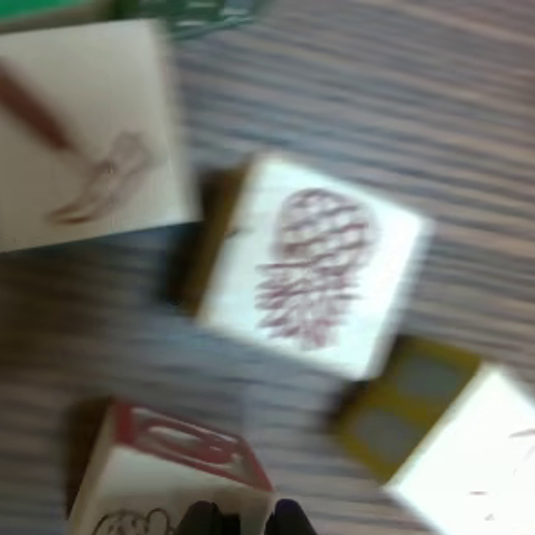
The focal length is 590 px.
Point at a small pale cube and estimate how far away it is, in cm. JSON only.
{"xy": [474, 454], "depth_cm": 10.1}
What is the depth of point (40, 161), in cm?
8.4
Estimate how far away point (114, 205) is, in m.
0.09
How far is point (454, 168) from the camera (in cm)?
12.5
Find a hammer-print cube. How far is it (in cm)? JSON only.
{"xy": [62, 91], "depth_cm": 8.3}
